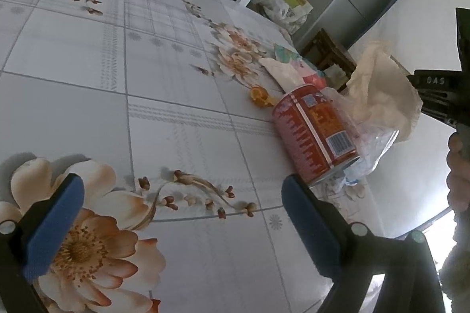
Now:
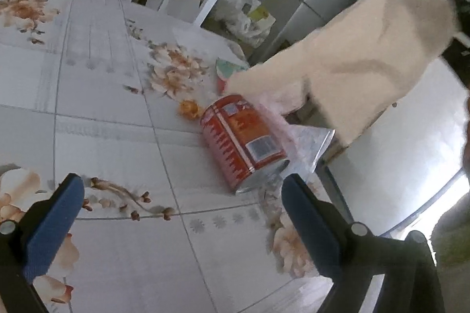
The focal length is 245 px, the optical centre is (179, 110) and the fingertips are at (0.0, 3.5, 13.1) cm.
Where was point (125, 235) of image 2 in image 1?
[211, 236]
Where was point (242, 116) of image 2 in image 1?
[320, 108]
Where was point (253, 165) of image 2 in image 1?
[332, 160]
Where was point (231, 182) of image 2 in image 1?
[305, 176]
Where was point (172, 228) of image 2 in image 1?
[255, 225]
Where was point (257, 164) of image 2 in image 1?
[335, 160]
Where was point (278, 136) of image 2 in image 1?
[349, 131]
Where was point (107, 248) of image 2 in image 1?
[195, 252]
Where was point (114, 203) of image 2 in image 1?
[200, 200]
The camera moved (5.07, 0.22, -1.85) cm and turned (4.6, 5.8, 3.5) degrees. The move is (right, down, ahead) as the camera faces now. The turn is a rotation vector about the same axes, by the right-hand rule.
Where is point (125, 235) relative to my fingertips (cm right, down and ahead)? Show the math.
In image 1: (211, 236)
Lens distortion: too large to triangulate
Depth by eye: about 15.5 cm
Right of the camera: about -3.9 cm
Down from the camera: about 8.9 cm
From the fingertips = (right, down, depth) - fingertips = (-3.9, 8.9, 15.5) - (0.0, 3.5, 13.1) = (-3.9, 5.4, 2.4) cm
Between the fingers? no
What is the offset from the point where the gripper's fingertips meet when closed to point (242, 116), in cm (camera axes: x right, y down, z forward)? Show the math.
In image 1: (320, 108)
Lens distortion: too large to triangulate
Depth by eye: about 23.3 cm
Right of the camera = (x - centre x) * depth / focal length = (242 - 179) * 23.3 / 245 = 6.0 cm
Down from the camera = (y - centre y) * depth / focal length = (116 - 110) * 23.3 / 245 = 0.6 cm
From the fingertips = (right, down, depth) - fingertips = (6.0, 0.6, 23.3) - (0.0, 3.5, 13.1) = (6.0, -2.9, 10.2) cm
Between the fingers? no
